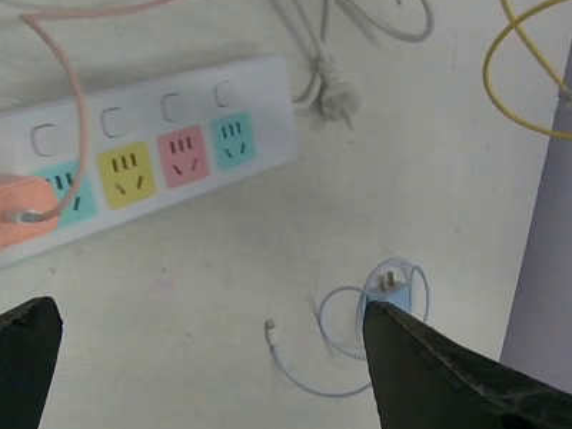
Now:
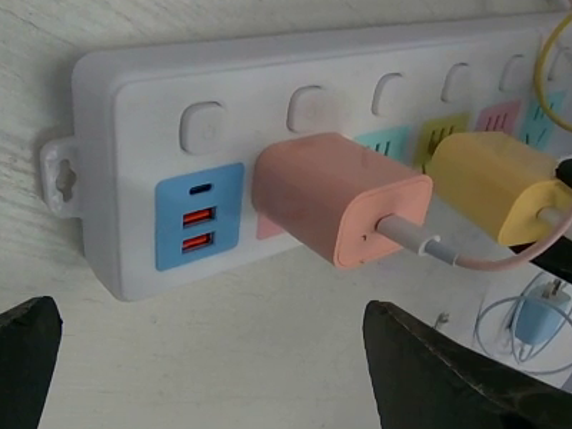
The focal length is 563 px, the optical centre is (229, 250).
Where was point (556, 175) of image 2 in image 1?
moved
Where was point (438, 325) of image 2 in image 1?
[266, 331]
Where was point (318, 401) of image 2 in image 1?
[159, 417]
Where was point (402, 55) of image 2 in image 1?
[43, 111]
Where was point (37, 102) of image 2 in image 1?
out of view
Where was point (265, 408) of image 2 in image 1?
[96, 428]
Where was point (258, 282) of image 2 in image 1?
hidden
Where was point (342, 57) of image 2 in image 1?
out of view
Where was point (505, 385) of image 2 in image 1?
on the gripper
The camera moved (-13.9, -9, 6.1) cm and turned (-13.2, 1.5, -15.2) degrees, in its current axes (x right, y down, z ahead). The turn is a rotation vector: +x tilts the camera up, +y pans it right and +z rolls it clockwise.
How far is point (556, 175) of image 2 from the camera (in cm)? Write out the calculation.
Same point in image 1: it moved, so can't triangulate
Depth by eye ≈ 19.8 cm
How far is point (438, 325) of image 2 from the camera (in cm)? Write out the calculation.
Same point in image 1: (266, 331)
Lens distortion: small
Without the rotation = (266, 331) rotated by (13.2, -1.5, 15.2) degrees = (246, 207)
Parallax in x = 246 − 438 = -192 px
Pixels from centre = 246 − 229 = 17 px
Depth = (focal length × move right − pixels from centre × move ahead) ÷ parallax = (563 × (-13.9) − 17 × 6.1) ÷ (-192) = (-7825.7 − 103.7) ÷ (-192) = -7929.4 ÷ (-192) = 41.3 cm
